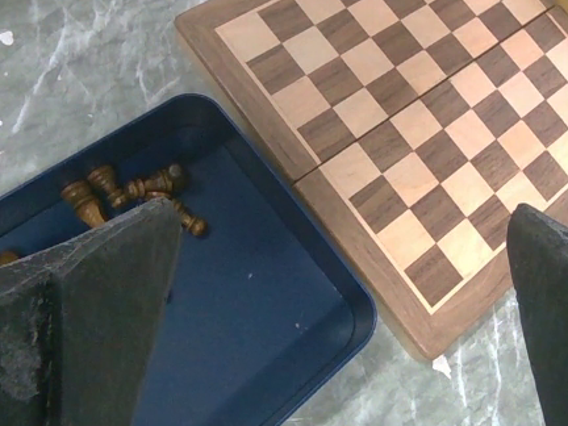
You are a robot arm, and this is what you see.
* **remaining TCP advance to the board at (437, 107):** 21 centimetres
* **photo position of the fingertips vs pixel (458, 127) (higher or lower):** lower
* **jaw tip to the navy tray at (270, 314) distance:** 24 centimetres
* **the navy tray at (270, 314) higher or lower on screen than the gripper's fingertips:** lower
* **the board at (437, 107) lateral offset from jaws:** right 6 centimetres
